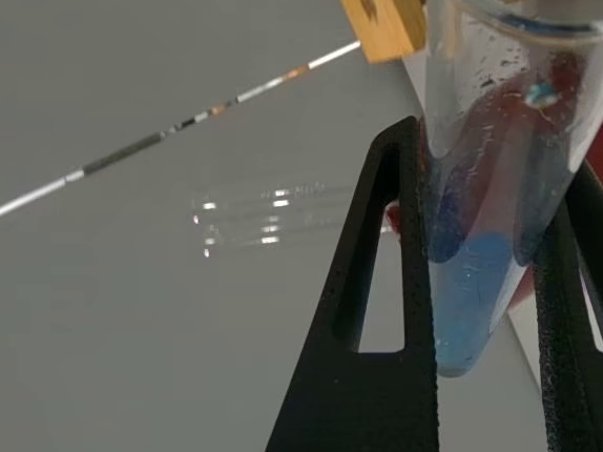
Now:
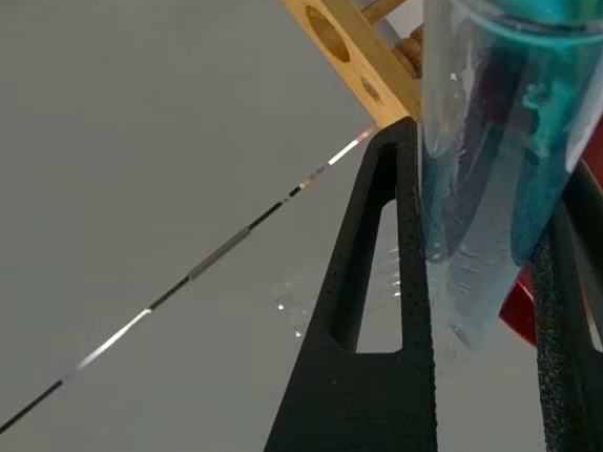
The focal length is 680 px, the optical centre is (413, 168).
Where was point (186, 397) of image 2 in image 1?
[55, 303]
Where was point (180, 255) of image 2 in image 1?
[80, 148]
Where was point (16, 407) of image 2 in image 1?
out of view
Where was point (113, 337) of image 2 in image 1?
out of view
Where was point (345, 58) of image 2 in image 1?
out of view
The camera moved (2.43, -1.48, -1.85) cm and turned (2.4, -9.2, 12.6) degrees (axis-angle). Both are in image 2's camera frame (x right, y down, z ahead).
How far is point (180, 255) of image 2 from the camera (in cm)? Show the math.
In image 1: (80, 148)
Lens distortion: small
With the camera's turn undone = (80, 148) rotated by (-2.4, 9.2, -12.6) degrees = (212, 234)
Shift in x = 212 - 180 = 32 px
Pixels from centre = 212 - 413 = -201 px
Depth = (focal length * move right - pixels from centre * move ahead) / shift = (680 * 2.43 - (-201) * (-1.85)) / 32 = (1652.4 - 371.85) / 32 = 1280.55 / 32 = 40.0 cm
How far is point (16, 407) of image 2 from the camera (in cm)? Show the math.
In image 1: out of view, so can't triangulate
Depth by eye ≈ 38.6 cm
